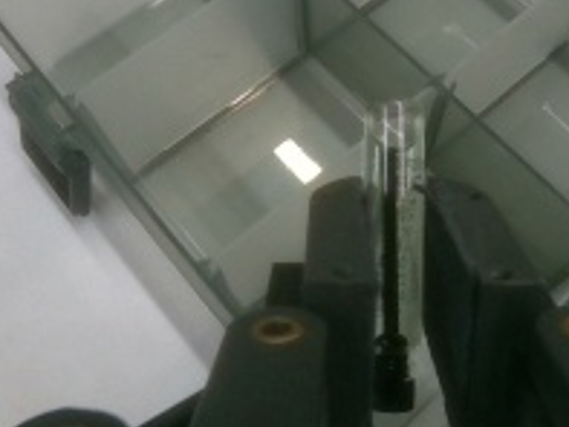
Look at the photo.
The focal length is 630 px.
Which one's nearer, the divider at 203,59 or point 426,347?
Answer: point 426,347
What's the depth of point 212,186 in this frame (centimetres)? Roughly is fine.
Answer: approx. 17 centimetres
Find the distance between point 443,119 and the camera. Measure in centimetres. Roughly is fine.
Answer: approx. 14 centimetres
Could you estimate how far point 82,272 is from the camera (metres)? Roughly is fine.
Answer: approx. 0.17 metres
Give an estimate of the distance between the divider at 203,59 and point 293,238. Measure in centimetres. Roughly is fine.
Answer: approx. 5 centimetres
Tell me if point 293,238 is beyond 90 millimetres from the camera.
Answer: yes
